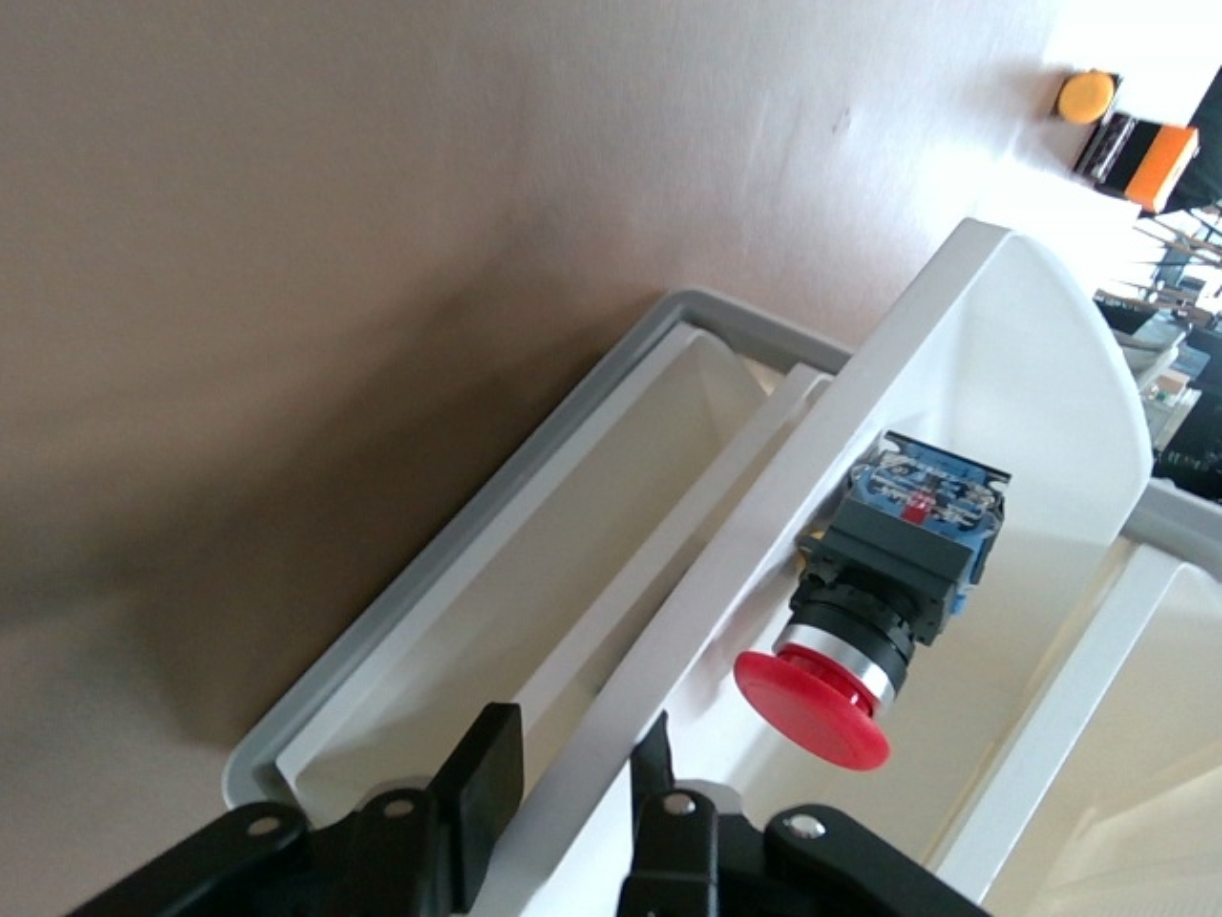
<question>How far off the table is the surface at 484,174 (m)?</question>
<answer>Approx. 0.000 meters</answer>
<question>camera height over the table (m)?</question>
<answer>Approx. 0.200 meters</answer>
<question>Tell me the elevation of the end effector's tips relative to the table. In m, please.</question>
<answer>Approx. 0.139 meters</answer>
